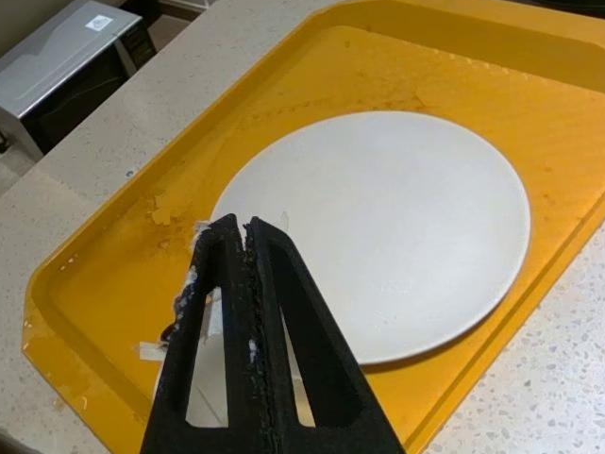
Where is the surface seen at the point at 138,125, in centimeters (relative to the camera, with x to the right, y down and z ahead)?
(-15.0, -9.3, 53.9)

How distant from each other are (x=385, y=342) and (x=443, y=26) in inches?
11.27

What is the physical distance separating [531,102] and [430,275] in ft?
0.566

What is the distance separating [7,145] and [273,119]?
1558mm

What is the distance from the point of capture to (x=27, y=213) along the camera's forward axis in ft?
1.612

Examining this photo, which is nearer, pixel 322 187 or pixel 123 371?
pixel 123 371

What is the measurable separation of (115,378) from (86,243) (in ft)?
0.432

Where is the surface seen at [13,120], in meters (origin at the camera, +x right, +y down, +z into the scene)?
(-0.777, -0.292, 1.534)

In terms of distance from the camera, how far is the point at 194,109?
0.539 m

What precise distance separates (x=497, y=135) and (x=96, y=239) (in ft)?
0.994

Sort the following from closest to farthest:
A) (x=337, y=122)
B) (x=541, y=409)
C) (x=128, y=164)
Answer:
(x=541, y=409) < (x=337, y=122) < (x=128, y=164)

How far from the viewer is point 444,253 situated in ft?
1.267

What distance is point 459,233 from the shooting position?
0.393 metres

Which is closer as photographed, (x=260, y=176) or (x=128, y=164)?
(x=260, y=176)

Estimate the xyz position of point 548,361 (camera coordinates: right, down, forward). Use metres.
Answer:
(0.130, 0.073, 0.351)

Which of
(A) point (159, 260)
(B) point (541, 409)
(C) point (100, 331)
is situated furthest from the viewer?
(A) point (159, 260)

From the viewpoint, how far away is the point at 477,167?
0.421 metres

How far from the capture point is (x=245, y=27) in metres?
0.601

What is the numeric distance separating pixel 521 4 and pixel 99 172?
0.370 m

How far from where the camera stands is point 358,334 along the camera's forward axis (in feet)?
1.173

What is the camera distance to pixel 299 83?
0.534 metres

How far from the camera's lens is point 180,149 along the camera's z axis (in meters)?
0.496

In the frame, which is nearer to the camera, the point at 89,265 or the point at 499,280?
the point at 499,280
